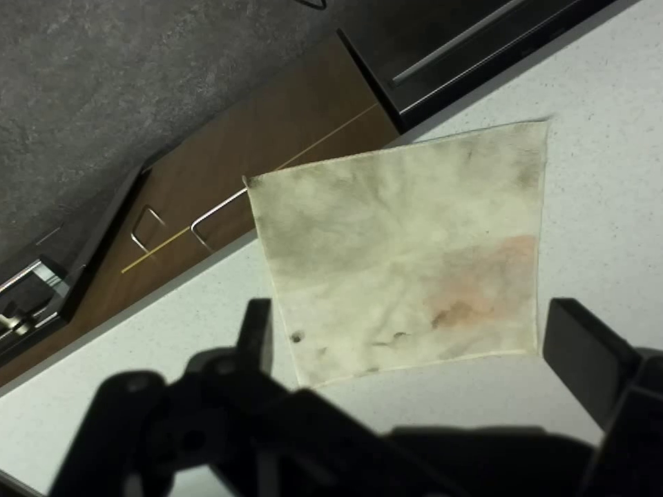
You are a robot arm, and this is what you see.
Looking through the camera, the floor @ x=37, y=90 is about 127.6 cm away.
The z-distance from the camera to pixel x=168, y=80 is 129.5 cm.
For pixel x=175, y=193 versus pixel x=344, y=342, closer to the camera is pixel x=344, y=342.
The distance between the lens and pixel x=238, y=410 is 10.0 cm.
